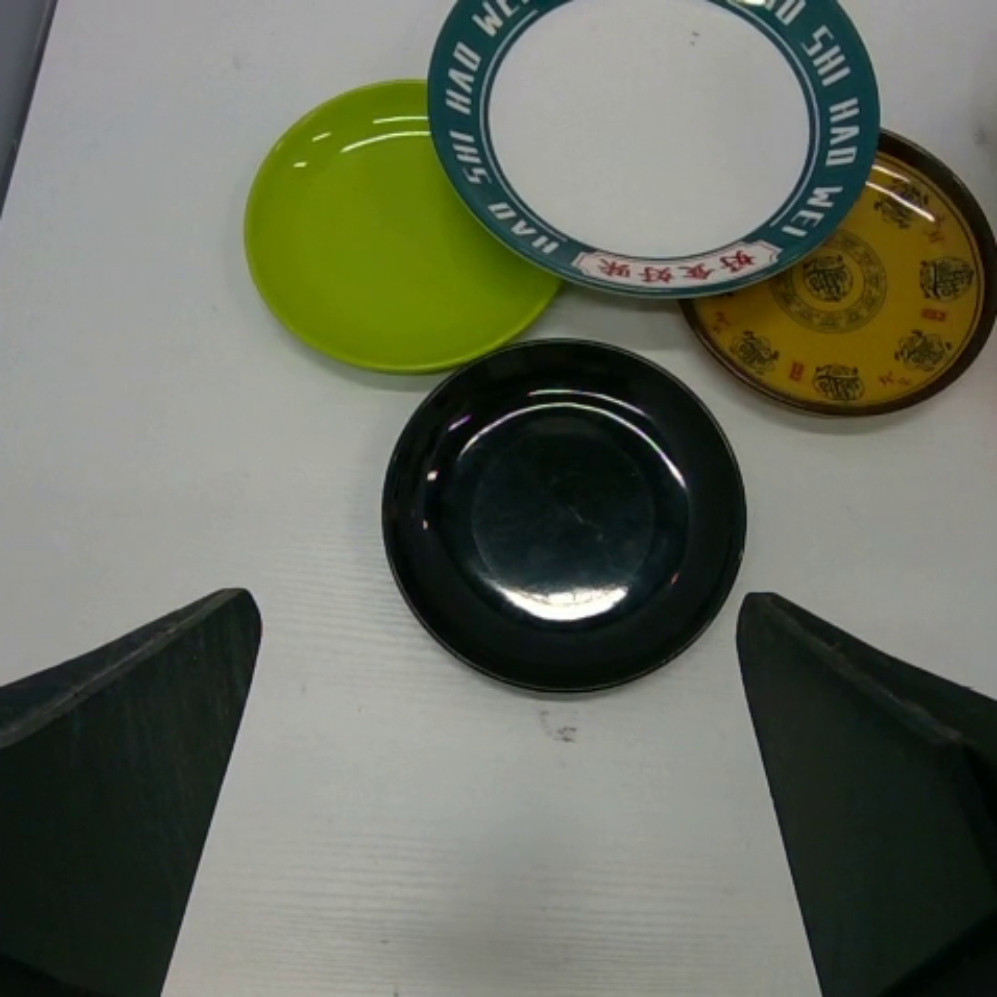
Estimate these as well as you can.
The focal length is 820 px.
the black plate at (566, 491) left/right of gripper ... Right.
lateral correction for the white teal-rimmed plate at (653, 147) ... Right.
the brown-and-yellow plate at (866, 328) lateral position vs fingertips ... Right by 6.2 in.
end effector tip to the lime-green plate at (372, 259) distance ... 10.8 in.
